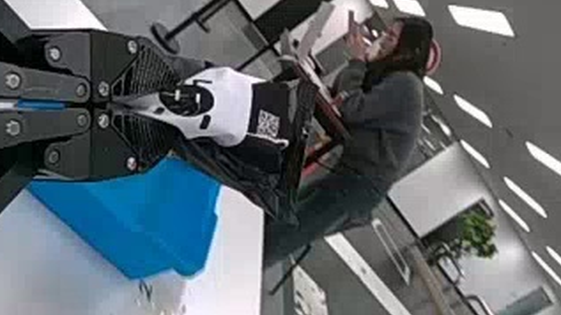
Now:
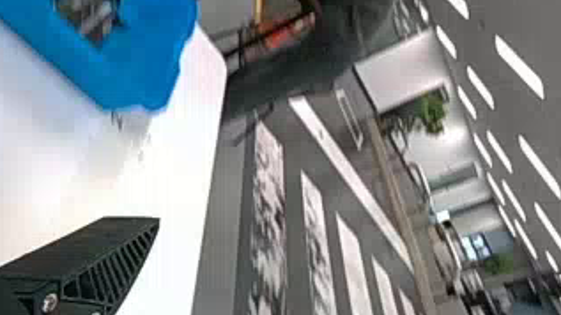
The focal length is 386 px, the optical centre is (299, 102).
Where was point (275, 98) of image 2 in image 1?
[311, 238]
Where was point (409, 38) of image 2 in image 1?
[436, 155]
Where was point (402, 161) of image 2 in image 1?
[458, 293]
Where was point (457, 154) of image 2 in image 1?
[520, 278]
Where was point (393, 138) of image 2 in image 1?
[443, 267]
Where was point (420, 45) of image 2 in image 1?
[448, 161]
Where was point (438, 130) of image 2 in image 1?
[490, 251]
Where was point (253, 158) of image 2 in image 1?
[294, 309]
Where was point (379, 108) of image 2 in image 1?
[420, 233]
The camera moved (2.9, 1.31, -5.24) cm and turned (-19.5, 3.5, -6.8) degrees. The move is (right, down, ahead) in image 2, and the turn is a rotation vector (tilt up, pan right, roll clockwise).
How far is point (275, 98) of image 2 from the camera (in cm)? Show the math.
Match in image 1: (311, 238)
Lens distortion: small
Without the rotation = (311, 238) rotated by (19.5, -3.5, 6.8) degrees = (280, 101)
Disparity in x = 280 − 275 = 5 px, too small to triangulate
Depth ≈ 170.7 cm
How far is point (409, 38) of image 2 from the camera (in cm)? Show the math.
Match in image 1: (436, 155)
Lens distortion: small
Without the rotation = (436, 155) rotated by (19.5, -3.5, 6.8) degrees = (411, 37)
Disparity in x = 411 − 409 = 2 px, too small to triangulate
Depth ≈ 757.3 cm
